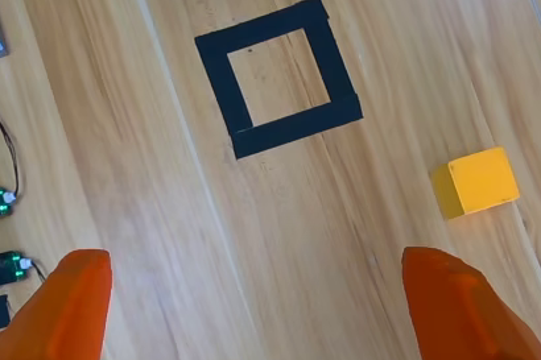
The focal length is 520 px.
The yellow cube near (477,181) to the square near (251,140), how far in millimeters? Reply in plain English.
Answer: I get 164 millimeters.
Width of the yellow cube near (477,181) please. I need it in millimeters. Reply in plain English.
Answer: Just about 51 millimeters.
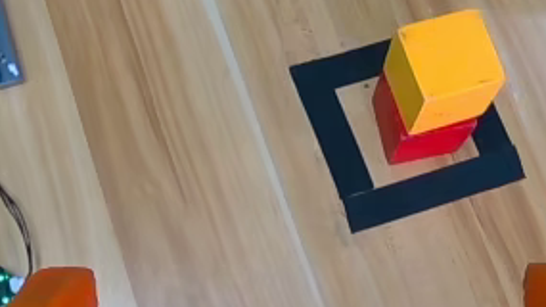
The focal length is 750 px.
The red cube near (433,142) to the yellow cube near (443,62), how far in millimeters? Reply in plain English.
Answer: I get 59 millimeters.
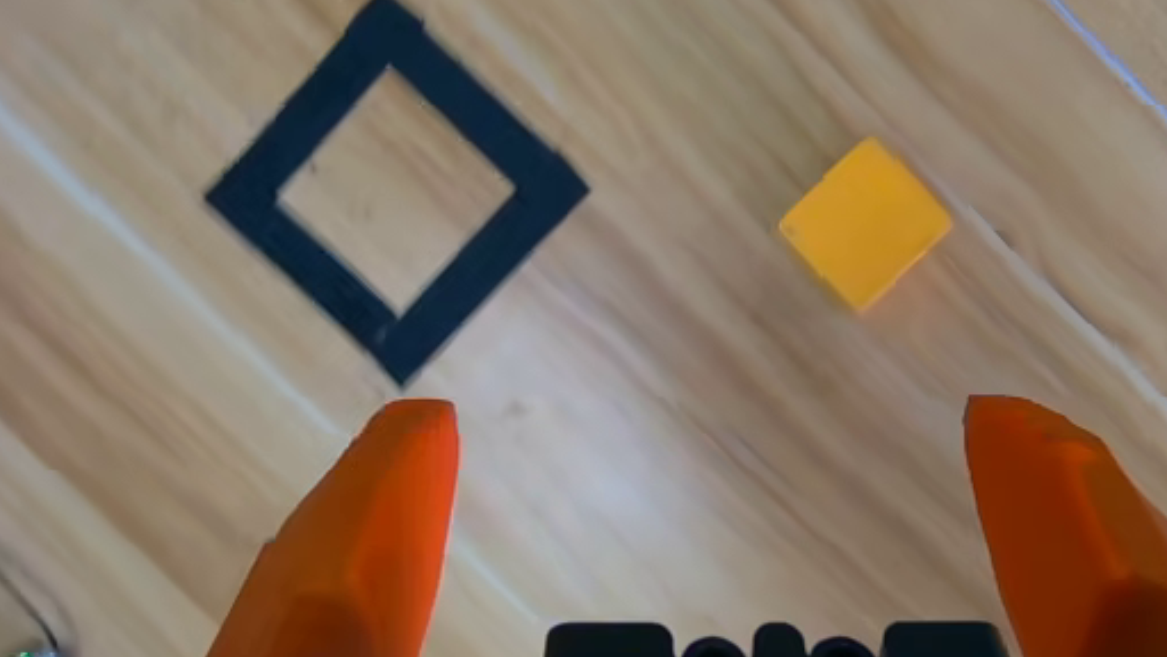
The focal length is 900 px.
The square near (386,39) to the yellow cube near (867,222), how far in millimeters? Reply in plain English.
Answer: I get 181 millimeters.
